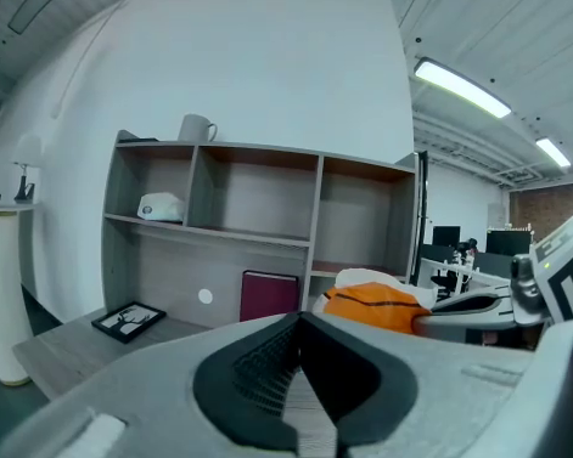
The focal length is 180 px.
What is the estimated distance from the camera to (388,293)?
0.174 m

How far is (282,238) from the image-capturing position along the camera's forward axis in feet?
1.377

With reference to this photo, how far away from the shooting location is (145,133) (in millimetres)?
551

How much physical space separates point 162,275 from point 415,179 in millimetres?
812

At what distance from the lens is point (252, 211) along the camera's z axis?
53.9 cm

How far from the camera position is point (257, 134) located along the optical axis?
1.750 ft

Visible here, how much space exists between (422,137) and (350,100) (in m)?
2.996

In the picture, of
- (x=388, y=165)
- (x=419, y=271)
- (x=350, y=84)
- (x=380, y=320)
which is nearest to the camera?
(x=380, y=320)

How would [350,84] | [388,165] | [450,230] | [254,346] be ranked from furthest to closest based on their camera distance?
[450,230] → [350,84] → [388,165] → [254,346]

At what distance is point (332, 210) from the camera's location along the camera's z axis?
1.736ft

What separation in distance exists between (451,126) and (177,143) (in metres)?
3.283

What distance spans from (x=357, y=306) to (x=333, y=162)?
35.9cm

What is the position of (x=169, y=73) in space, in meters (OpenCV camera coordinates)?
(-0.491, -0.624, 0.545)

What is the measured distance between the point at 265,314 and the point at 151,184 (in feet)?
1.854

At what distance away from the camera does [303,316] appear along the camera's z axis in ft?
0.334

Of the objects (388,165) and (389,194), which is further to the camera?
(389,194)

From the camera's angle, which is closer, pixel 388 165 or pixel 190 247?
pixel 388 165

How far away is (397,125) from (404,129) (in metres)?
0.030

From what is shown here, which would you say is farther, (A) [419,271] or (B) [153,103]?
(A) [419,271]

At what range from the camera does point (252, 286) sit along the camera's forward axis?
1.655ft

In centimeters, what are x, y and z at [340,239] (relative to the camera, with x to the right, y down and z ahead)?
(15.8, 3.3, 52.9)

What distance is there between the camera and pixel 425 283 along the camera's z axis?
271.9 cm

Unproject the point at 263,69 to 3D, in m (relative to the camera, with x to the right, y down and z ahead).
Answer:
(-0.093, -0.566, 0.529)
